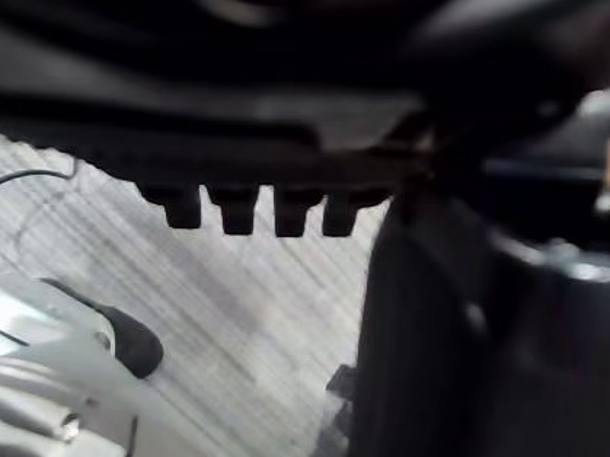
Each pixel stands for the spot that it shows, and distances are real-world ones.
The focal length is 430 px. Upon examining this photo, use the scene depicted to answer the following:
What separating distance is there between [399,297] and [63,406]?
0.441ft

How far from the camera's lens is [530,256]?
4.5 centimetres

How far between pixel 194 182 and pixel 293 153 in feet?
0.078

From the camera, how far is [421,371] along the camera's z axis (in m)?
0.055

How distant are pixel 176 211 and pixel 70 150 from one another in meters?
0.053

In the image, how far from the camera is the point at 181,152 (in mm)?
59

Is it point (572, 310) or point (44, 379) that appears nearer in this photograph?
point (572, 310)

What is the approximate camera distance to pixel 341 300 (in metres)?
0.801

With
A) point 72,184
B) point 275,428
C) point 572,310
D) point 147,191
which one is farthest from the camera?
point 275,428

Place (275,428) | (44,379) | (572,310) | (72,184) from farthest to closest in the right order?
(275,428) > (72,184) > (44,379) > (572,310)

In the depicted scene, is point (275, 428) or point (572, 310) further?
point (275, 428)

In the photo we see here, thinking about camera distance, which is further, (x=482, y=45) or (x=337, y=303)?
(x=337, y=303)

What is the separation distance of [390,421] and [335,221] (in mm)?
65

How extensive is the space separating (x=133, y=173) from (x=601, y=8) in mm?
65

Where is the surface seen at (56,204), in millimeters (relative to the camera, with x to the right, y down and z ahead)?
(-333, -32, 563)

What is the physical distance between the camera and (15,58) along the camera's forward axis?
46mm

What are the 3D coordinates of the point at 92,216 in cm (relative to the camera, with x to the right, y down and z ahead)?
(-29.3, -1.7, 58.2)

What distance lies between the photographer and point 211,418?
2.114ft

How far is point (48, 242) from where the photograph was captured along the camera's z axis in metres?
0.554

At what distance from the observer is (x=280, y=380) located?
0.715 m

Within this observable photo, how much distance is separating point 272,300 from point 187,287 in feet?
0.495

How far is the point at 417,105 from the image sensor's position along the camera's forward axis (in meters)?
0.052

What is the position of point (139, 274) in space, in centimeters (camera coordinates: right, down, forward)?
(-23.9, 6.6, 60.5)
